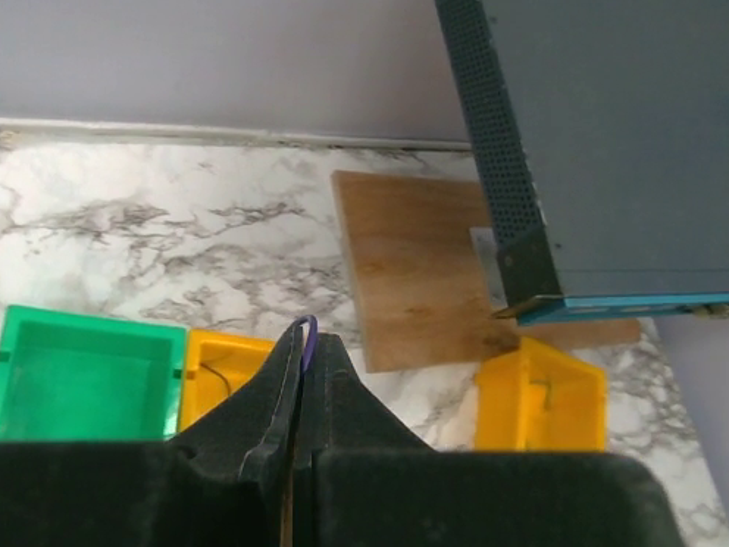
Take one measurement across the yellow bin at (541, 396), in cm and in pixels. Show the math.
Actual span ≈ 13.5 cm
Opposite edges: (479, 394), (606, 394)
Apparent span = 606 − 479 = 127 px
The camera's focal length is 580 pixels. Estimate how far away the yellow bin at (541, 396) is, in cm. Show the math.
Distance = focal length × actual span / apparent span = 580 × 13.5 / 127 = 61.7 cm
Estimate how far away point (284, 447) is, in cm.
7.8
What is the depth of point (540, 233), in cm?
31.9
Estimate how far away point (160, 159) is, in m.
0.551
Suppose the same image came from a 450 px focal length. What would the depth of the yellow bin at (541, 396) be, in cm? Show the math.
Distance = focal length × actual span / apparent span = 450 × 13.5 / 127 = 47.8 cm
